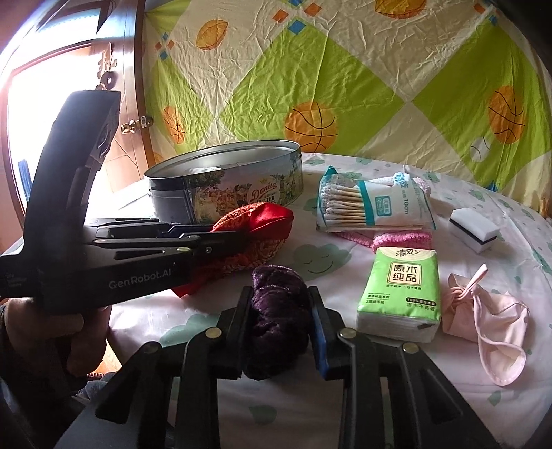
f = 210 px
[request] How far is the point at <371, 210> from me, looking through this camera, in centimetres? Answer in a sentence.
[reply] From the lens, the point at <371, 210> is about 17.4 cm away.
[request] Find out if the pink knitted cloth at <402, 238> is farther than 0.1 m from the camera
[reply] yes
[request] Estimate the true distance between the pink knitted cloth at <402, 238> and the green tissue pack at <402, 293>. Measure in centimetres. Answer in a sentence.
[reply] The distance separating the pink knitted cloth at <402, 238> and the green tissue pack at <402, 293> is roughly 8.2 cm.
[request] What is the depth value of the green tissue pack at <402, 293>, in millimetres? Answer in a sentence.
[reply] From where the picture was taken, the green tissue pack at <402, 293> is about 102 mm away.
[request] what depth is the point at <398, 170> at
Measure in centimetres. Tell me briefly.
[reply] The point at <398, 170> is at a depth of 41.1 cm.
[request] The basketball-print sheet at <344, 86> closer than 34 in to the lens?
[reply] yes
